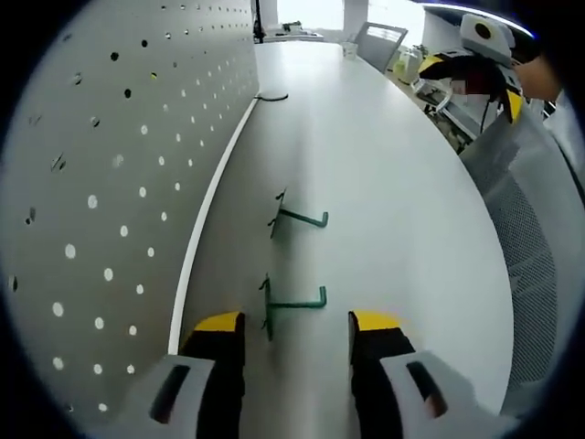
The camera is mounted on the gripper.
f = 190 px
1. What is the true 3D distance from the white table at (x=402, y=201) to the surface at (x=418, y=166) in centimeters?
That's roughly 7.5 cm.
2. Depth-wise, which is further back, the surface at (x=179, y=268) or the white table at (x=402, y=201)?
The white table at (x=402, y=201) lies farther out.
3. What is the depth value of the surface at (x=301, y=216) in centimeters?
16.2 cm from the camera.
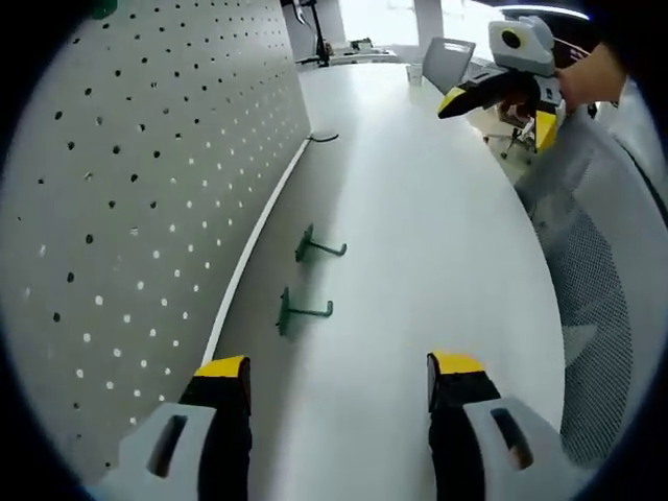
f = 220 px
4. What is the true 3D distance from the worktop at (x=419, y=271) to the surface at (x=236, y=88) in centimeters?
That's roughly 26.9 cm.
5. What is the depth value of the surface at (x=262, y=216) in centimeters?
26.4 cm from the camera.
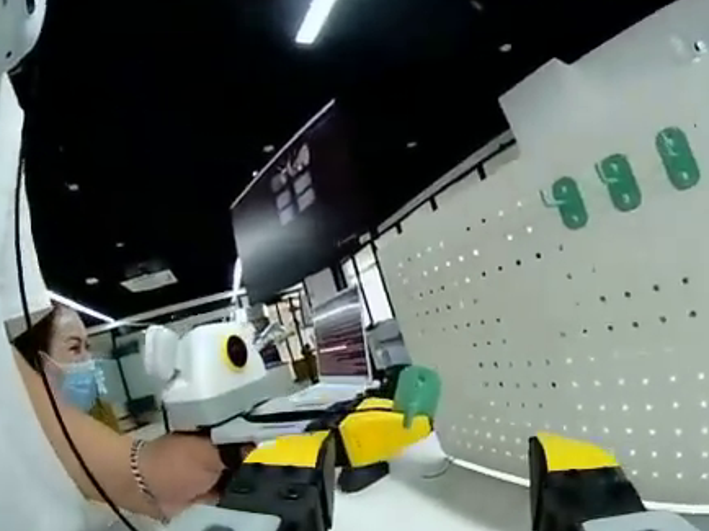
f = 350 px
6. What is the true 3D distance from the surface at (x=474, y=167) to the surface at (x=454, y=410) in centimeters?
That's roughly 377.5 cm.
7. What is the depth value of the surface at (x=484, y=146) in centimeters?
354.6 cm from the camera.
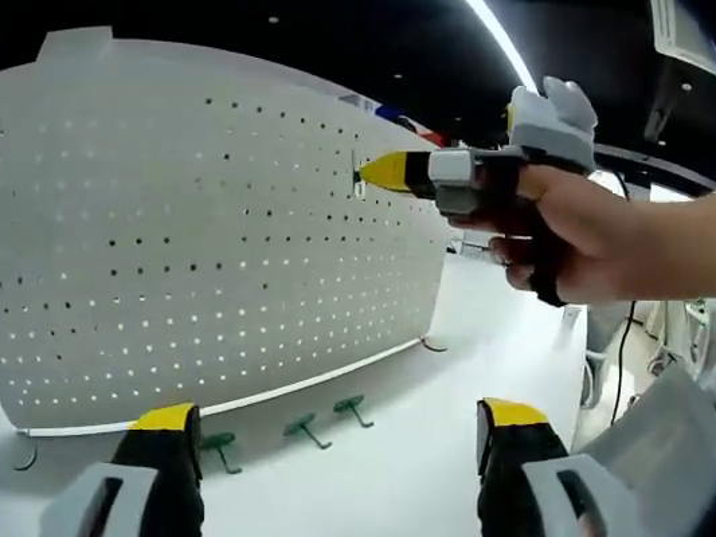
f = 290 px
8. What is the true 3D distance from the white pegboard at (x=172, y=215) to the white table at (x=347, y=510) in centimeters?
That's roughly 30.3 cm.
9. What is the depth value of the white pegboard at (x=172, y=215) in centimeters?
20.4 cm from the camera.
